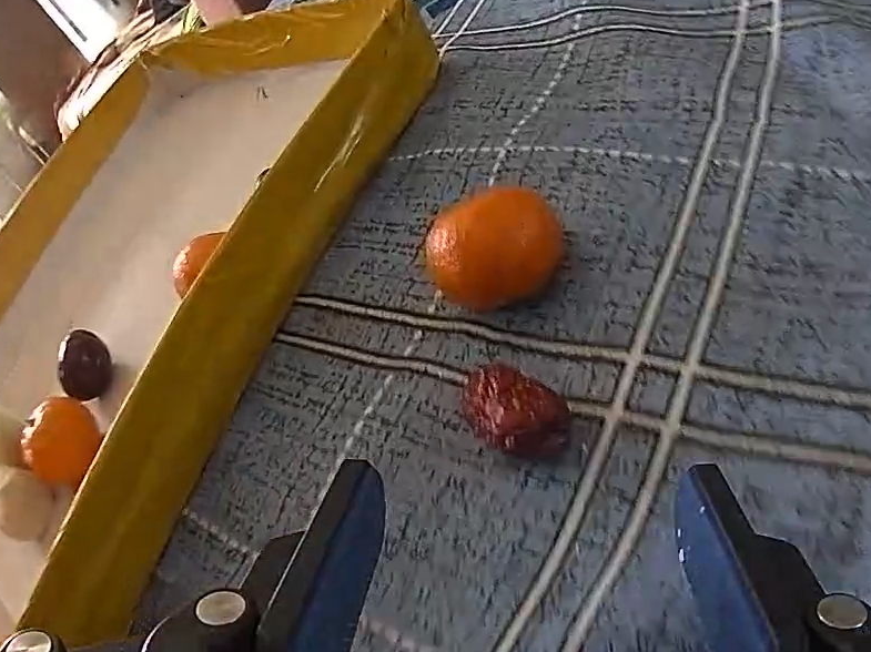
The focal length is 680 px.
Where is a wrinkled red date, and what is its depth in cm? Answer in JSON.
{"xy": [514, 413], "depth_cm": 15.7}
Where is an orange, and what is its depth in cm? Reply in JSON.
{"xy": [495, 247], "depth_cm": 17.7}
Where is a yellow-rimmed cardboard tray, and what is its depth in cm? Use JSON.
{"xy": [255, 126], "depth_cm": 32.2}
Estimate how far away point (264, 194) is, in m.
0.214
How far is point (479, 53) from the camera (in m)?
0.286
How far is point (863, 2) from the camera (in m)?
0.212
